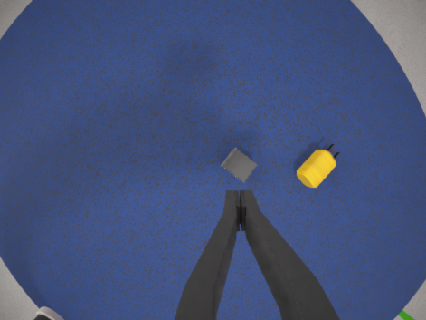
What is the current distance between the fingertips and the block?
78 millimeters.
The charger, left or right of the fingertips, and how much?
Right: 93 millimeters.
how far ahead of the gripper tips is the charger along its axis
78 millimeters.
